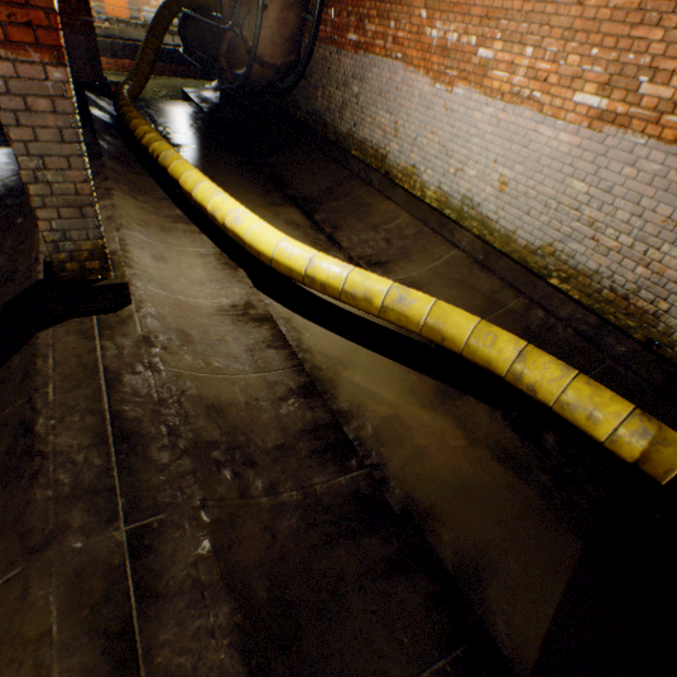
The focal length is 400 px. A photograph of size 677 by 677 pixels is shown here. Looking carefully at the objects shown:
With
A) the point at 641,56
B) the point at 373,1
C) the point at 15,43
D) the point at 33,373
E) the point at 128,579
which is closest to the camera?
the point at 128,579

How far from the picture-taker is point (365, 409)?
3.80m

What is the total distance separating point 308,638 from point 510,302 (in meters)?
4.27

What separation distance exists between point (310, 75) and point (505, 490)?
934cm

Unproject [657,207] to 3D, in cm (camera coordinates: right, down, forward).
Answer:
(298, -122, 382)

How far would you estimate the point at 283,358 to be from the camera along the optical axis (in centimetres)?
400

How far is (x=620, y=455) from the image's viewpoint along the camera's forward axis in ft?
10.7

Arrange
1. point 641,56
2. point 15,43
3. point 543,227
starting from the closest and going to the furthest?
point 15,43 → point 641,56 → point 543,227

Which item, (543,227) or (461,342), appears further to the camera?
(543,227)

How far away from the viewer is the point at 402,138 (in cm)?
680

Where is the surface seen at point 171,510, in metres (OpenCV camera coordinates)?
(-0.97, 1.00, 2.30)

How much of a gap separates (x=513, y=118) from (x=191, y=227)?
4453mm

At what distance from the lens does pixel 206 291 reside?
4.63m

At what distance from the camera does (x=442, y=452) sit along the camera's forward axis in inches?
139

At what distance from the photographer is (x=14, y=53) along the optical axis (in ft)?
8.36

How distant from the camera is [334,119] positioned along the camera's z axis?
8.57 metres

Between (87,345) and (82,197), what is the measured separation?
1148 mm

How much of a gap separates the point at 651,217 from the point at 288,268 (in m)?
3.63

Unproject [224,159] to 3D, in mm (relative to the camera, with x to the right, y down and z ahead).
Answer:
(-2506, -3904, 9025)

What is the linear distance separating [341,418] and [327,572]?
1.43 meters

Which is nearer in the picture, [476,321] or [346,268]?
[476,321]

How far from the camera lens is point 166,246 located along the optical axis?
5.14 metres

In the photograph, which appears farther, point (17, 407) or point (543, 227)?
point (543, 227)
